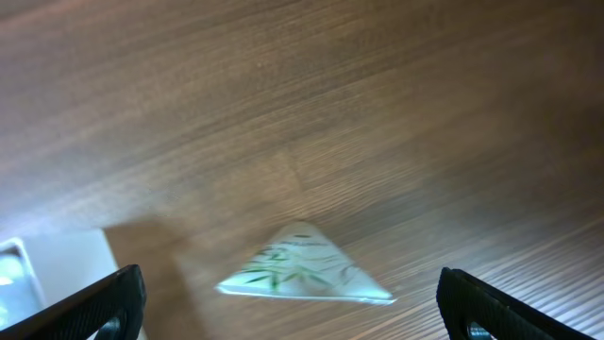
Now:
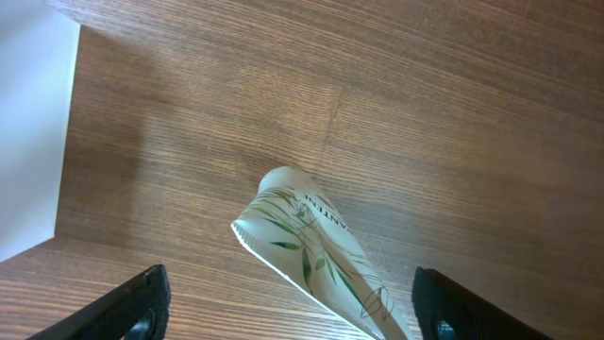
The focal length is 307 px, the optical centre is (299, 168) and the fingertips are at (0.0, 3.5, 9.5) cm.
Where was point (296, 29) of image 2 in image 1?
[233, 133]
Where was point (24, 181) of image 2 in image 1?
out of view
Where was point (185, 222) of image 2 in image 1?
[247, 314]
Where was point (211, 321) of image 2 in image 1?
out of view
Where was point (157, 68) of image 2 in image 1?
[163, 222]
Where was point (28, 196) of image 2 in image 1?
out of view
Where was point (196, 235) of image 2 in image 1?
[261, 318]
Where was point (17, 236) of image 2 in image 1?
out of view
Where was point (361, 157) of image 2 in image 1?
[335, 181]
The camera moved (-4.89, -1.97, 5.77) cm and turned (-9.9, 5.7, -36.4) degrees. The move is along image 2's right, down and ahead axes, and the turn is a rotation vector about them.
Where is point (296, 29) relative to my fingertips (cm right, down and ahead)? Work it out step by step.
Same point in image 1: (233, 133)
Lens distortion: small
With the camera's turn undone = (233, 133) rotated by (9.9, -5.7, 36.4) degrees = (252, 35)
Shift in x = 252 - 296 = -44 px
Pixels from centre = 252 - 299 = -47 px
Depth = (focal length · move right - pixels from centre · move ahead) / shift = (307 · (-4.89) - (-47) · 5.77) / (-44) = (-1501.23 - (-271.19)) / (-44) = -1230.04 / (-44) = 28.0 cm
Right of the camera = (x - centre x) · depth / focal length = (296 - 299) · 28.0 / 307 = -0.3 cm
Down from the camera = (y - centre y) · depth / focal length = (29 - 168) · 28.0 / 307 = -12.7 cm
Offset = (right, down, depth) - fingertips = (-0.3, -12.7, 28.0) - (0.0, 3.5, 9.5) = (-0.3, -16.2, 18.5) cm
Would the fingertips close on that exact spot? no
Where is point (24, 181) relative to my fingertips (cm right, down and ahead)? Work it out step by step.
Same point in image 1: out of view, so can't triangulate
Estimated depth ≈ 21.8 cm
Right of the camera ≈ -19.8 cm
Down from the camera ≈ 0.9 cm
Offset = (right, down, depth) - fingertips = (-19.8, 0.9, 21.8) - (0.0, 3.5, 9.5) = (-19.8, -2.6, 12.3) cm
Would the fingertips close on that exact spot? no
